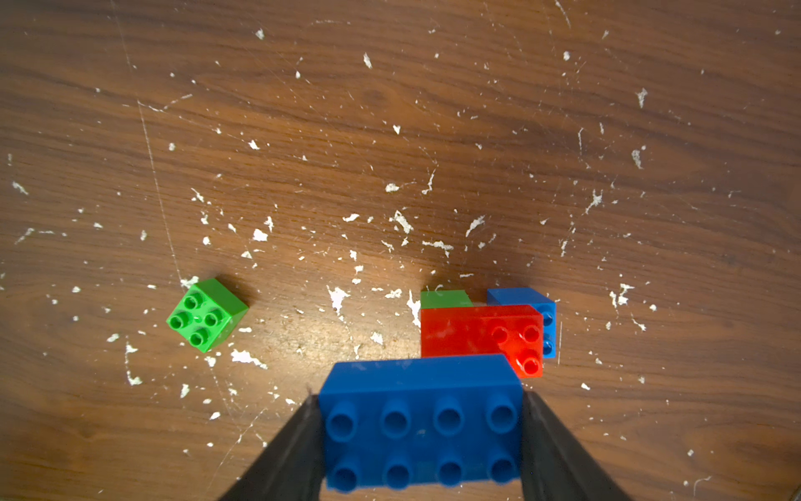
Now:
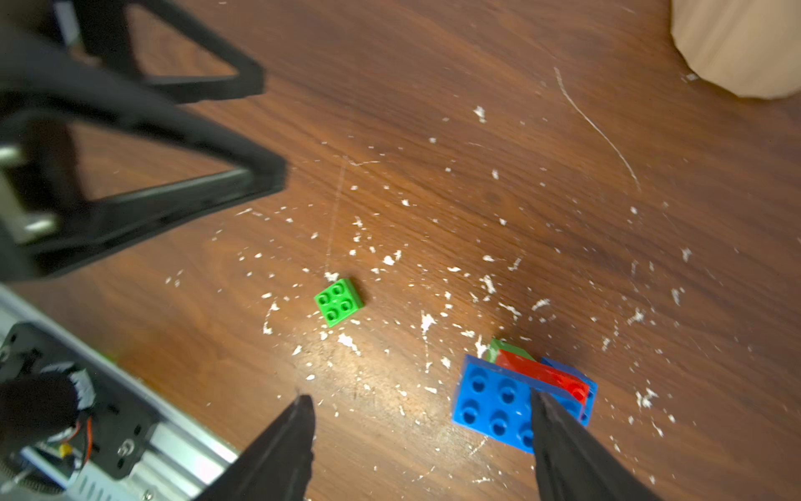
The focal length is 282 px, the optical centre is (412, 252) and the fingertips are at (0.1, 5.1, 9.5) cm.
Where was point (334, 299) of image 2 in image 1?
[194, 315]
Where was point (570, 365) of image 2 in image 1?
[527, 288]
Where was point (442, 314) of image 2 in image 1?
[353, 281]
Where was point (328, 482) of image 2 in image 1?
out of view
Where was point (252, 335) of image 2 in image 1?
[117, 393]
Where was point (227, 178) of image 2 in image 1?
out of view
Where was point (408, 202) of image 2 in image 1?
[257, 143]
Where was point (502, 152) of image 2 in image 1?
[367, 22]
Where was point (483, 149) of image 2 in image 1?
[339, 25]
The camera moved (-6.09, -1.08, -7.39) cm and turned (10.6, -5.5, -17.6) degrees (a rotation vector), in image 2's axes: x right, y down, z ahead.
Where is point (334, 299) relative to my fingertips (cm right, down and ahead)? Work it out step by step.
In image 1: (194, 315)
Lens distortion: small
With the camera's turn undone = (194, 315) rotated by (-10.6, 5.5, 17.6) degrees = (211, 301)
Disparity in x = 211 - 334 = -123 px
Pixels from centre = 211 - 412 = -201 px
Depth = (focal length * move right - pixels from centre * move ahead) / disparity = (282 * (-6.09) - (-201) * (-7.39)) / (-123) = (-1717.38 - 1485.39) / (-123) = -3202.77 / (-123) = 26.0 cm
Right of the camera: about -7.3 cm
Down from the camera: about 4.1 cm
From the fingertips = (right, down, depth) - fingertips = (-7.3, 4.1, 26.0) - (0.1, 5.1, 9.5) = (-7.4, -1.0, 16.5) cm
Would closing now pinch that exact spot? no
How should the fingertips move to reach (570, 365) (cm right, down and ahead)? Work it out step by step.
In image 1: (527, 288)
Lens distortion: small
With the camera's turn undone = (527, 288) rotated by (-10.6, 5.5, 17.6) degrees = (540, 387)
Disparity in x = 540 - 570 = -30 px
Pixels from centre = 540 - 412 = 128 px
Depth = (focal length * move right - pixels from centre * move ahead) / disparity = (282 * (-6.09) - 128 * (-7.39)) / (-30) = (-1717.38 - (-945.92)) / (-30) = -771.46 / (-30) = 25.7 cm
Right of the camera: about 14.3 cm
Down from the camera: about 9.7 cm
From the fingertips = (right, down, depth) - fingertips = (14.3, 9.7, 25.7) - (0.1, 5.1, 9.5) = (14.2, 4.6, 16.2) cm
Would closing now pinch that exact spot? no
